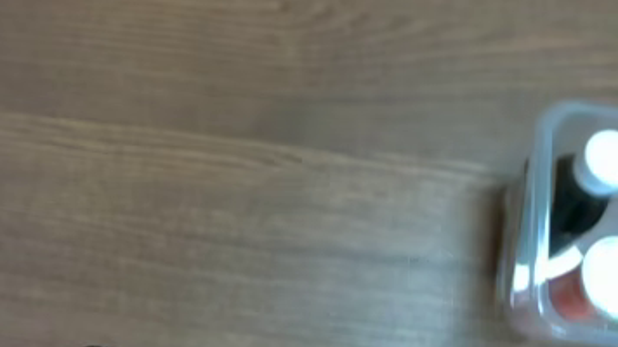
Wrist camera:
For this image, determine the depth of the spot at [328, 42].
43.9 centimetres
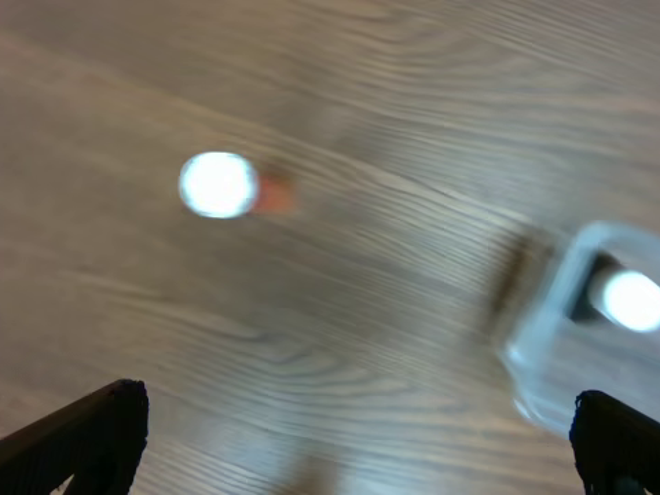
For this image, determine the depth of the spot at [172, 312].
38.8 centimetres
